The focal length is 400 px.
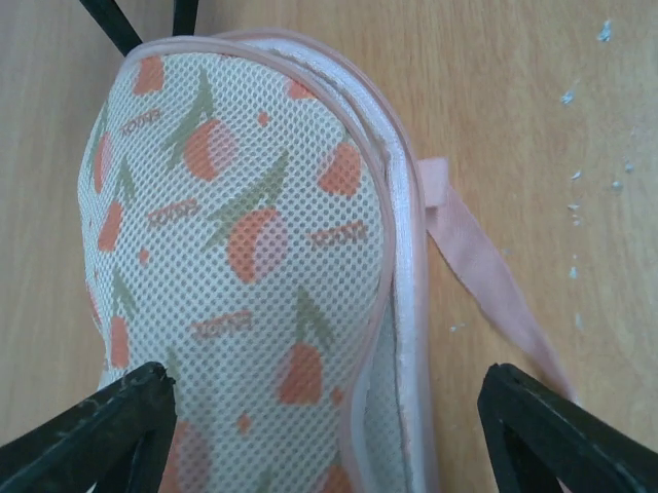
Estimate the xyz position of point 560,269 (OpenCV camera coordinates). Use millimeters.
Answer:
(92, 10, 157)

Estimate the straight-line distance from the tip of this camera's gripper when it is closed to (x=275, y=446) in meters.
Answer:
0.05

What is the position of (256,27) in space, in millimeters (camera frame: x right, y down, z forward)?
(-45, -140, 259)

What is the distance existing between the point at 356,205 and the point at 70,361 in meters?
0.26

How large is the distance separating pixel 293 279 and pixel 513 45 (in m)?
0.15

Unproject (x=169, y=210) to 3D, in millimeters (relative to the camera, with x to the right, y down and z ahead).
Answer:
(-59, -13, 151)

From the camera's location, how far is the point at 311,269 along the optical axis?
0.14 m

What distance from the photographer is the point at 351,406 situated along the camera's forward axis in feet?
0.46

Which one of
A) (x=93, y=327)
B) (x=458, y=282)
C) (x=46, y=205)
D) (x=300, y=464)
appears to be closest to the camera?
(x=300, y=464)

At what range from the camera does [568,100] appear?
0.547 ft

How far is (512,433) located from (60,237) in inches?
13.58

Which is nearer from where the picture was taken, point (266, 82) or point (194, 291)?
point (194, 291)

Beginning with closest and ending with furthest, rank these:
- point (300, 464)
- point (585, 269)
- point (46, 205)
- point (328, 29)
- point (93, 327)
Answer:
1. point (300, 464)
2. point (585, 269)
3. point (328, 29)
4. point (93, 327)
5. point (46, 205)

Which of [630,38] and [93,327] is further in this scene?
[93,327]

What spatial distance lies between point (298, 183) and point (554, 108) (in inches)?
4.47

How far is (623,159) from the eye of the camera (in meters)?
0.15

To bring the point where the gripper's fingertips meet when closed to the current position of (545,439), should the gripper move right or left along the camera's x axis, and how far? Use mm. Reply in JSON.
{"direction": "right", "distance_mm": 39}

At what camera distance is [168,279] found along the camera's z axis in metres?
0.14

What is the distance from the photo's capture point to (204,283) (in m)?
0.14

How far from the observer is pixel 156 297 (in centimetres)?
14.4

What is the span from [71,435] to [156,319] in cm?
8.0

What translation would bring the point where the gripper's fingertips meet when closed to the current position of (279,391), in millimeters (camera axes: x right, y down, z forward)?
(-16, 16, 40)

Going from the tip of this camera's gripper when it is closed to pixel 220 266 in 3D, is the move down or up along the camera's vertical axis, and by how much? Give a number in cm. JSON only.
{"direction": "up", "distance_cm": 2.6}

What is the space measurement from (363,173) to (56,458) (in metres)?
0.12

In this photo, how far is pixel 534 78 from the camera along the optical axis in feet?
0.57

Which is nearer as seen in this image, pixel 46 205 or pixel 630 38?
pixel 630 38

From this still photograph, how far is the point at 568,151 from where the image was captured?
16.3 centimetres
